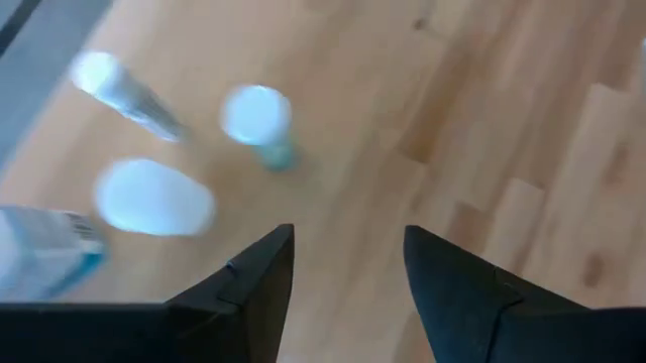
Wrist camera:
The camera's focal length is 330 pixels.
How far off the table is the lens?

about 0.345 metres

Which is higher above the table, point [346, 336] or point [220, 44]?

point [220, 44]

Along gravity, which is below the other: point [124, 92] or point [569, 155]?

point [569, 155]

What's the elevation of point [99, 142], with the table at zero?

about 0.149 metres

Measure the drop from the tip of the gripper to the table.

about 0.234 metres

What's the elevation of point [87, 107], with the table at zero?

about 0.149 metres

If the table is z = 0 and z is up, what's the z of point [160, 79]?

about 0.149 metres

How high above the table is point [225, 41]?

about 0.149 metres

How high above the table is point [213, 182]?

about 0.149 metres

